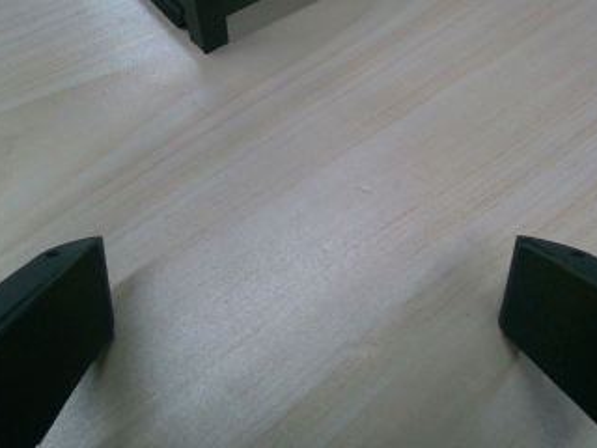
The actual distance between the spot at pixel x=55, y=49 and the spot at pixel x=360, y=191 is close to 15.2cm.
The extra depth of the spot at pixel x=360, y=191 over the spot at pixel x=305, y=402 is 3.2cm.
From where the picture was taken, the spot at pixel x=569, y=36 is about 19.8cm away.
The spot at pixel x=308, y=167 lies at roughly 15.5cm from the camera.
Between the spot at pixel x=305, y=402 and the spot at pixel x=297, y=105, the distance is 11.0cm.
